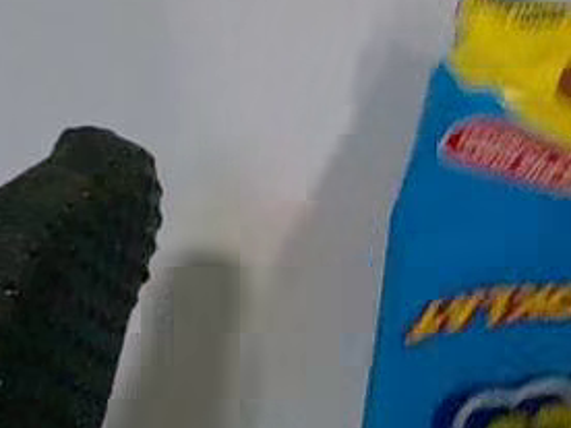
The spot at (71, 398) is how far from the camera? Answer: 0.078 meters
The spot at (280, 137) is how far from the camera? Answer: 0.164 meters
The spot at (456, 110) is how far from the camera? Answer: 0.135 meters
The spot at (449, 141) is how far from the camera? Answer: 0.132 meters
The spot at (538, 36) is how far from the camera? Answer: 0.137 meters
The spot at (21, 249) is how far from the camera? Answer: 0.072 meters
